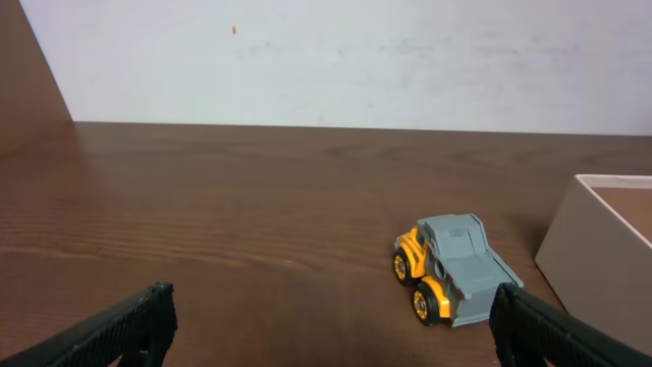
How far forward is the truck, measured from the fingertips along where the gripper points?
(a) 13 cm
(b) 29 cm
(c) 44 cm
(d) 19 cm

(a) 13 cm

lateral offset of the truck from the gripper fingers?
(a) left by 9 cm
(b) right by 9 cm

(b) right by 9 cm

